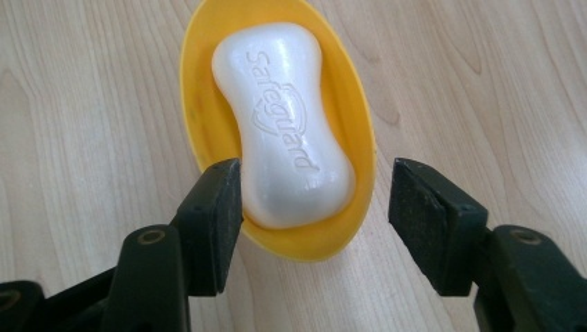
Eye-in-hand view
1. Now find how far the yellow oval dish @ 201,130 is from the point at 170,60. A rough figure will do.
Approx. 8 cm
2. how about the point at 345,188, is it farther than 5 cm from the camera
Yep
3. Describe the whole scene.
A bar of Safeguard soap rests in an oval dish on a light wood-grain surface. The two black fingers of a gripper reach in from the bottom of the view, one on either side of the dish's lower part.
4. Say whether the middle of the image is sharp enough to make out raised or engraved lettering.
Yes, it's sharp enough
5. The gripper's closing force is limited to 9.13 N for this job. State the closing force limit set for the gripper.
9.13 N
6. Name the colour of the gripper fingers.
Black
